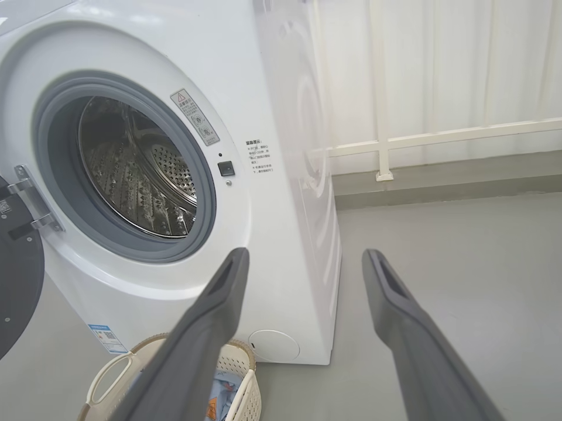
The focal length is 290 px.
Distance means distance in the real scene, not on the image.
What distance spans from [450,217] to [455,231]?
0.103 m

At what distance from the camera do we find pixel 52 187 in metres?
0.542

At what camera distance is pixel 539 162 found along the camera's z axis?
1088mm

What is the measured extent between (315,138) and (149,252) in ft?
1.349

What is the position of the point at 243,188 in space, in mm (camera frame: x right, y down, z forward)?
(-57, -33, 448)

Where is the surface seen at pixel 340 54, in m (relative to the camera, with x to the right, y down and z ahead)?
(0.235, -0.619, 1.178)

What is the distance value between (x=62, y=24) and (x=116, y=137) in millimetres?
448

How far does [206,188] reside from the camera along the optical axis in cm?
46.4

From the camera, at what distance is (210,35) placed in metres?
0.351

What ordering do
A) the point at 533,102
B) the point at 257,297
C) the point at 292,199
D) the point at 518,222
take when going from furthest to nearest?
the point at 533,102
the point at 518,222
the point at 257,297
the point at 292,199

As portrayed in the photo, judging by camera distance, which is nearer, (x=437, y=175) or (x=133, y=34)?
(x=133, y=34)

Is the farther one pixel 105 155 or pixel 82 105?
pixel 105 155

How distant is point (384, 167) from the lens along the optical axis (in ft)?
4.132

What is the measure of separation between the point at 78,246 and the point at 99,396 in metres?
0.295

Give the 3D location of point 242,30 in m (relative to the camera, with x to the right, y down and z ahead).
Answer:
(-0.044, -0.202, 0.339)

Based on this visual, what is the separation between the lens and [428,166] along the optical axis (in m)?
1.323

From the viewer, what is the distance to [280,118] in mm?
386

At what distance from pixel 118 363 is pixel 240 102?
57.0 centimetres

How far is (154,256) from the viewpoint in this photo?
56.3 cm

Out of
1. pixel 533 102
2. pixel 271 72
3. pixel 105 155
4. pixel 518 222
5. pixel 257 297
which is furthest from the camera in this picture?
pixel 533 102

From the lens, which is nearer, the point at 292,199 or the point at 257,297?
the point at 292,199

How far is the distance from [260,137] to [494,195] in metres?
1.086

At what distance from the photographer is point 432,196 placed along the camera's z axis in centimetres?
113.6
